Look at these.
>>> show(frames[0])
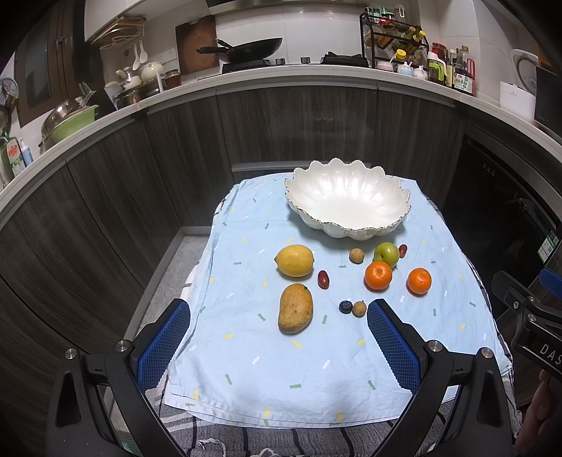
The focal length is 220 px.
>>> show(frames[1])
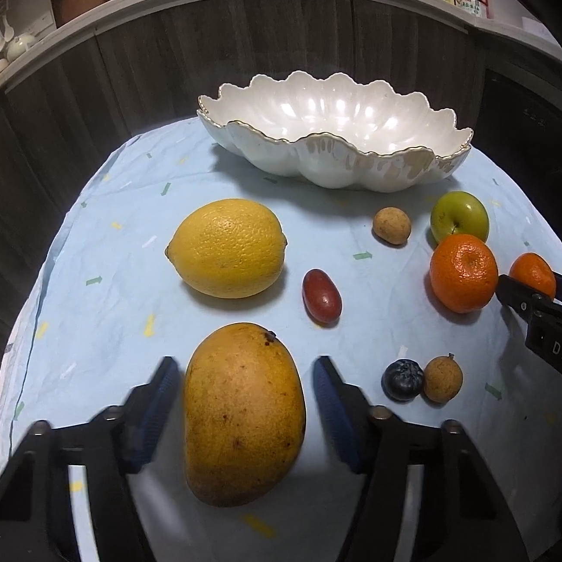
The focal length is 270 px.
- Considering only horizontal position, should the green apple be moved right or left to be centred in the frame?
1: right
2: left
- 2
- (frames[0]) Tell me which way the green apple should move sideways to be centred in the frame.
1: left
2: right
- 1
